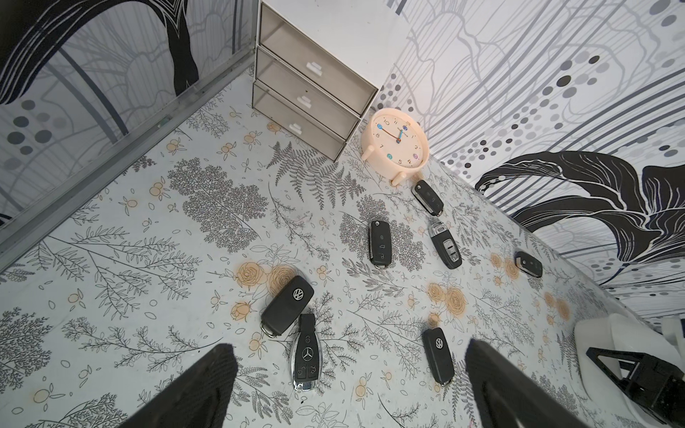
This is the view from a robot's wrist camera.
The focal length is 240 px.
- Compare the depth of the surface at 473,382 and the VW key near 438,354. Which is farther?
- the VW key near 438,354
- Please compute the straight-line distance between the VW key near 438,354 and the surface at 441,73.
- 42 centimeters
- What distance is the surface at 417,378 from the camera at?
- 33 centimeters
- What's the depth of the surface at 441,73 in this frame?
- 42 centimeters
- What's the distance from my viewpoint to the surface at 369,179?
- 42 centimeters
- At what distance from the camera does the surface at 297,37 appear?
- 28 centimeters
